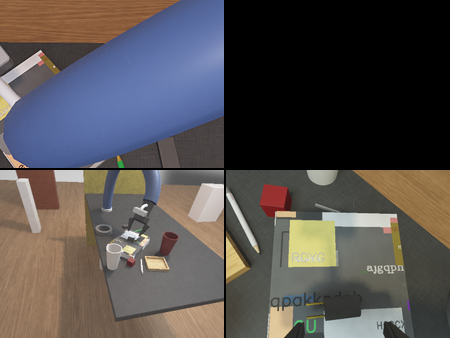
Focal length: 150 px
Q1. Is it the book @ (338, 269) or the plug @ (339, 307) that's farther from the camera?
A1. book

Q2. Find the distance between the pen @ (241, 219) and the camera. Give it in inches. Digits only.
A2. 7.8

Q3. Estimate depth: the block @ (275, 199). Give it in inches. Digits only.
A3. 7.4

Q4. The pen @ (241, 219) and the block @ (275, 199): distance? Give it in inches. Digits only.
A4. 2.3

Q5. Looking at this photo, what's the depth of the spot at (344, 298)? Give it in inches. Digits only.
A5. 5.7

